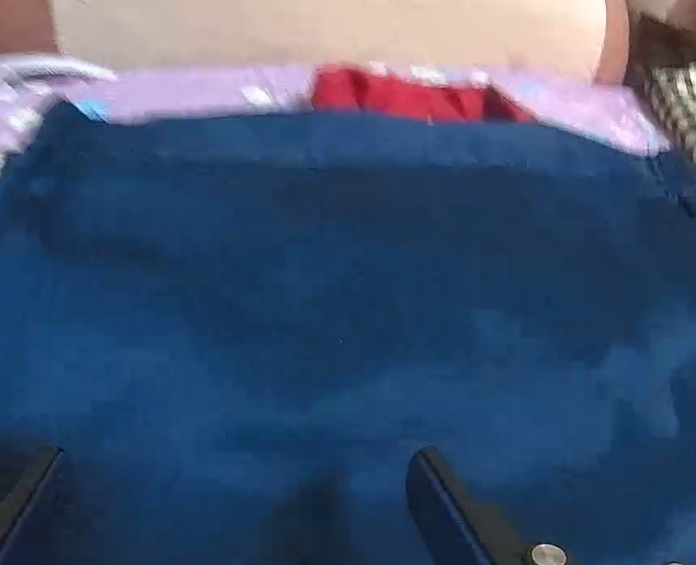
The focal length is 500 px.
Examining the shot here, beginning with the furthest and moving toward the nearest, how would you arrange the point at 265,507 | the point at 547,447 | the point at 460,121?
the point at 460,121 > the point at 547,447 > the point at 265,507

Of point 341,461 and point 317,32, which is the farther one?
point 317,32

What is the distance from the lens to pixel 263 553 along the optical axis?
12.5 centimetres

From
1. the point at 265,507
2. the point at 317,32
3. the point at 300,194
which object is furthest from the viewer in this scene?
the point at 317,32

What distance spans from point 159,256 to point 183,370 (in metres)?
0.058

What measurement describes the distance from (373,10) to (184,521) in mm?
438

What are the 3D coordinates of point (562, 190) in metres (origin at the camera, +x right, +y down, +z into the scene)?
(0.131, -0.055, 0.276)

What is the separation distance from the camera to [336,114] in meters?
0.283

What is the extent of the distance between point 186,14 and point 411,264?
0.993 ft

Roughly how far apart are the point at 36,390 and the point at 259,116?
0.204m

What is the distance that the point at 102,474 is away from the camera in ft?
0.411

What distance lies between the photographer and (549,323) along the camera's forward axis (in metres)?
0.209

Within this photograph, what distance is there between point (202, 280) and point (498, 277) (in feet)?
0.422

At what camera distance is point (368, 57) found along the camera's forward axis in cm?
43.9

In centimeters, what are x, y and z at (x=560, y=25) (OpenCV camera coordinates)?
(26.3, -29.7, 49.0)

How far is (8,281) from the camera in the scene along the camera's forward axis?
0.512 ft

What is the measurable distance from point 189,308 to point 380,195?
0.112 m

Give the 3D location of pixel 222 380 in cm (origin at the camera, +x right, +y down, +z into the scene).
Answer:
(-4.2, 3.3, 16.1)

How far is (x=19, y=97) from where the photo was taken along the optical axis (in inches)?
11.78

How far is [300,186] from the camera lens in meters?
0.244

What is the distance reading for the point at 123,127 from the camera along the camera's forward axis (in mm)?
246

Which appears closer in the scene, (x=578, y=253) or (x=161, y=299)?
(x=161, y=299)

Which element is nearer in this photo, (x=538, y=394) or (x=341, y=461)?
(x=341, y=461)
